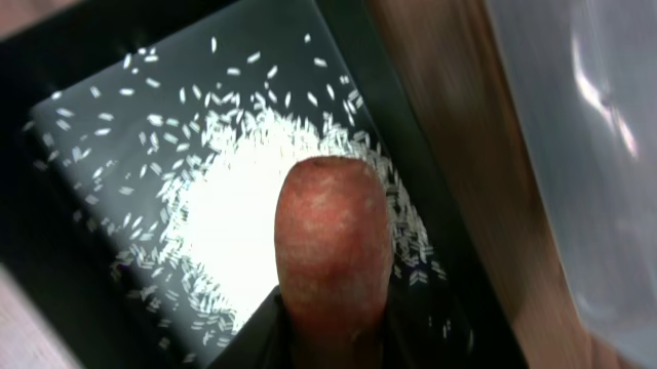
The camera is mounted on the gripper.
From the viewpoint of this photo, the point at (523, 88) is 19.5 centimeters away.
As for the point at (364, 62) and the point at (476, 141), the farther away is the point at (476, 141).
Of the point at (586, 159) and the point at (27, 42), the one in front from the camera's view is the point at (27, 42).
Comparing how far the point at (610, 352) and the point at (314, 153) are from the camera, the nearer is the point at (314, 153).
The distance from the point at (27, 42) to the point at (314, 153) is 13.0 centimeters.
